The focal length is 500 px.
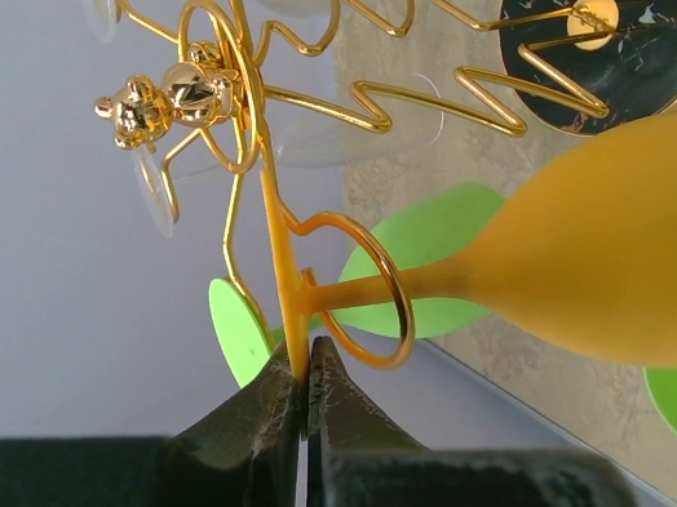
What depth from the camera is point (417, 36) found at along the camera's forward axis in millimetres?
491

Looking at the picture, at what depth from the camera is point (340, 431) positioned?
7.9 cm

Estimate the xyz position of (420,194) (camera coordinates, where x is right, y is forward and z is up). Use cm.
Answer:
(9.2, 56.7, 6.6)

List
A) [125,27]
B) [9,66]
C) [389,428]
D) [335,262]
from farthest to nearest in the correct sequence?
[335,262] → [125,27] → [9,66] → [389,428]

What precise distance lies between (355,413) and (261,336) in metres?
0.132

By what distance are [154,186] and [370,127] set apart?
0.145 meters

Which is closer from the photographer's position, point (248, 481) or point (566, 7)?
point (248, 481)

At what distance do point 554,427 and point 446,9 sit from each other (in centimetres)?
42.9

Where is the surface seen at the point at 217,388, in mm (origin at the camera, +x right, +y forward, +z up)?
(-166, 684, -186)

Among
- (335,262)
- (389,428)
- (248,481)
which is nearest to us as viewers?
(248,481)

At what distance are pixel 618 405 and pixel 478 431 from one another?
173mm

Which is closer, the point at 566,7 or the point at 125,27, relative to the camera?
the point at 566,7

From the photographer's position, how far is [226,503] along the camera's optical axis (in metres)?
0.045

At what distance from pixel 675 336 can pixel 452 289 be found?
0.189 ft

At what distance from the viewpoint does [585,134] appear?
0.364m

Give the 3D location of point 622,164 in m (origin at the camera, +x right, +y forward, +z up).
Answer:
(0.076, 0.134, 0.024)

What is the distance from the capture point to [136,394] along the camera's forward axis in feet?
2.093

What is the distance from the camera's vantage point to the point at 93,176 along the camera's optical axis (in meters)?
0.527

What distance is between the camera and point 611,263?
0.421ft

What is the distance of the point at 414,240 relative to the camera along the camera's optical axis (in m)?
0.267

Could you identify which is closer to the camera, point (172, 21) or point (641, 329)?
point (641, 329)

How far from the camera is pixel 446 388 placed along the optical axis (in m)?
0.639

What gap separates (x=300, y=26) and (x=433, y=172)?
0.792ft
